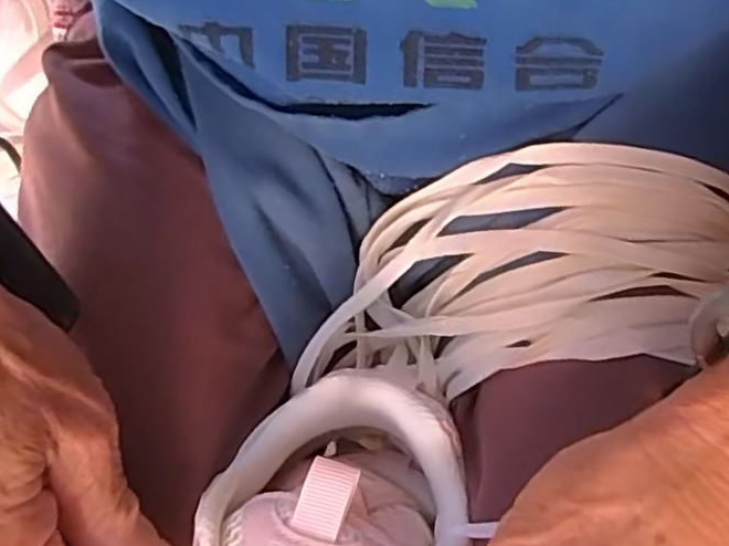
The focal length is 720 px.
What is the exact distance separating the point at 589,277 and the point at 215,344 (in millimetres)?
147

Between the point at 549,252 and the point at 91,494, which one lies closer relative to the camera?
the point at 91,494

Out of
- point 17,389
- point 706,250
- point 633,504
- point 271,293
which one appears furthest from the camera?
point 271,293

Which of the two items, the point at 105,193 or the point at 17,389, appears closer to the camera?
the point at 17,389

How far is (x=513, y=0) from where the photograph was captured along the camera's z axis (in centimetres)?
24.0

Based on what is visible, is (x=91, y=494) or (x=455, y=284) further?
(x=455, y=284)

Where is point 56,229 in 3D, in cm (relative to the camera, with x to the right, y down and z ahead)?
(-12.6, -1.8, 30.7)

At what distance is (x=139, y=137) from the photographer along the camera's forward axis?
31.3 centimetres

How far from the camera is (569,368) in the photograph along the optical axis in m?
0.268

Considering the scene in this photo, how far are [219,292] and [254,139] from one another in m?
0.066

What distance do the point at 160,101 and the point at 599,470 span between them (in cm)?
23.6

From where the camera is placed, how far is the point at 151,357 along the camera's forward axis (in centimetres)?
27.2

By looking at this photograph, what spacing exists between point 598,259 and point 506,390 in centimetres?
6.2

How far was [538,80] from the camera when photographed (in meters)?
0.255

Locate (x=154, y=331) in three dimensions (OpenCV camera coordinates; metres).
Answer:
(-0.078, 0.022, 0.277)

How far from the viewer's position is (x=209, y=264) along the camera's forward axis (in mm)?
299

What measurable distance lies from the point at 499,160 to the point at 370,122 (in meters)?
0.054

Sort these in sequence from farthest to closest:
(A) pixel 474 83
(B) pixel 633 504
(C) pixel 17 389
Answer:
(A) pixel 474 83 → (C) pixel 17 389 → (B) pixel 633 504

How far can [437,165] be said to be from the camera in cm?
30.1

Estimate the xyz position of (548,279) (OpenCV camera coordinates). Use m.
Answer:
(0.072, 0.002, 0.281)

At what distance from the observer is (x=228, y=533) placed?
23.7cm

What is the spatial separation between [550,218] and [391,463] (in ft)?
0.426

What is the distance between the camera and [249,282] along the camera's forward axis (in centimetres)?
30.9
